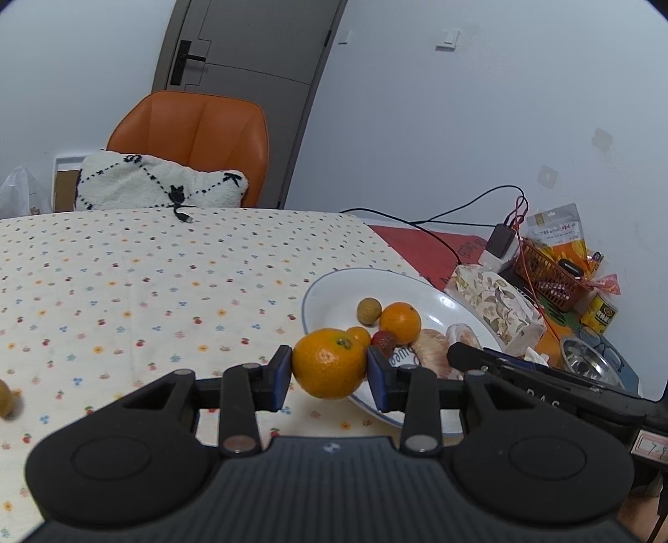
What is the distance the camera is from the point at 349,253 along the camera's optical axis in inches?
17.48

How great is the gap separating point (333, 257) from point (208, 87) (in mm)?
1357

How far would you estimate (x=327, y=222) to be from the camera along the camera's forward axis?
0.52 metres

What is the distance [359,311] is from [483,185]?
2.455 ft

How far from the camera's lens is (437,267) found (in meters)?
0.50

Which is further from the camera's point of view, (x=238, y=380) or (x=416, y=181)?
(x=416, y=181)

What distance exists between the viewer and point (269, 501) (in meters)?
0.04

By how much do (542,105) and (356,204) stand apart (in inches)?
34.24

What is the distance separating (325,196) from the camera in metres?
1.51

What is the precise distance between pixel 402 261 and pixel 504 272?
321mm

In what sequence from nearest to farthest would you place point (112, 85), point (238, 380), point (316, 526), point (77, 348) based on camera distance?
1. point (316, 526)
2. point (238, 380)
3. point (77, 348)
4. point (112, 85)

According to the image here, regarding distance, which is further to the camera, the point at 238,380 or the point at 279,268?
the point at 279,268

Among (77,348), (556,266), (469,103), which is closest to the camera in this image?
(77,348)

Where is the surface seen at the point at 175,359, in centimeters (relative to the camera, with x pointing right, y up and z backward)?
(-11.7, -6.1, -20.7)

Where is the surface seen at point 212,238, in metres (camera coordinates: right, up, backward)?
(-0.149, 0.051, -0.369)

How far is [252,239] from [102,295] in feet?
0.69

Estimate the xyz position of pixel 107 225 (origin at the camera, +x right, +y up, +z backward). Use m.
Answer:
(-0.288, 0.069, -0.320)

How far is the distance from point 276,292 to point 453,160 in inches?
33.17

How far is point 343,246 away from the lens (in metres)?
0.46

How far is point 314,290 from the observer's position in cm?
27.2

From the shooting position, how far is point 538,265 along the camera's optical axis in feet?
1.95

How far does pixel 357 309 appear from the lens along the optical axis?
0.30 meters

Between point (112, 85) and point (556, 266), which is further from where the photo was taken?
point (112, 85)
